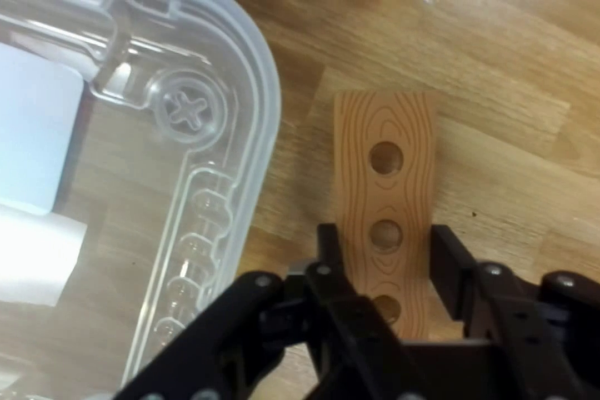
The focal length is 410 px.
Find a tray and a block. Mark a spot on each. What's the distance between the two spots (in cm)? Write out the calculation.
Tray: at (264, 128), depth ≈ 17.8 cm
Block: at (386, 196), depth ≈ 15.9 cm
Gap across the image ≈ 5.8 cm
Depth gap = 17.8 − 15.9 = 1.9 cm
Distance = √(gap across the image² + depth gap²) = √(5.8² + 1.9²) = 6.1 cm
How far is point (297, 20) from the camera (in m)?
0.173
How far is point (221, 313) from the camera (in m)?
0.104
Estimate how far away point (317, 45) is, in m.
0.174
